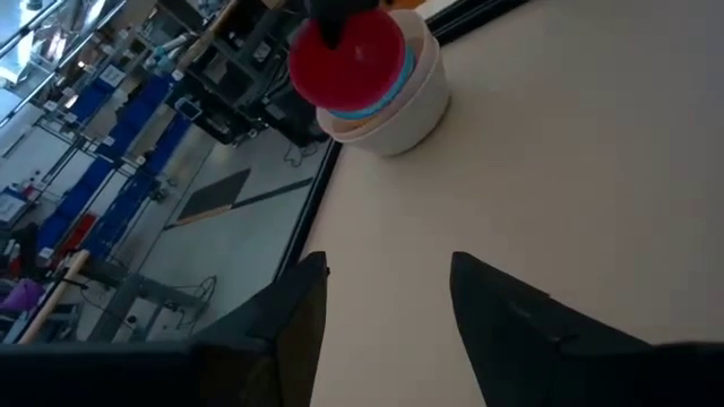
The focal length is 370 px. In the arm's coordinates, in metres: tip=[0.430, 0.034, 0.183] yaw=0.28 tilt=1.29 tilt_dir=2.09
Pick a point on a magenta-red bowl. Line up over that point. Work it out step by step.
Magenta-red bowl: at (345, 57)
Going straight down, the gripper lands: below the image
Error right in the image ≈ -0.037 m
Error up in the image ≈ 0.258 m
Image right, in the arm's axes = (cos(yaw), sin(yaw)) = (cos(0.28), sin(0.28)) = (0.961, 0.276)
Image up, in the arm's axes = (-sin(yaw), cos(yaw)) = (-0.276, 0.961)
Move = error right × image right + error up × image up = -0.037 × (0.961, 0.276) + 0.258 × (-0.276, 0.961) = (-0.107, 0.238) m
Target = tip + move = (0.430, 0.034) + (-0.107, 0.238) = (0.323, 0.272) m
Length of the move = √((-0.107)² + 0.238²) = 0.261 m
Lined up to begin with (within 0.02 m)? 0.261 ≥ 0.02, so no
